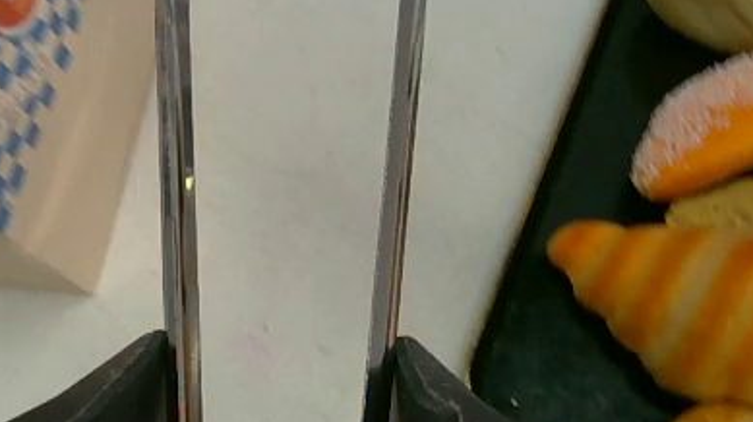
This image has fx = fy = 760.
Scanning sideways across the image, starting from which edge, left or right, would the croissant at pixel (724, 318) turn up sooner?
right
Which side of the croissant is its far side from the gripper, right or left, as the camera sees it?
right
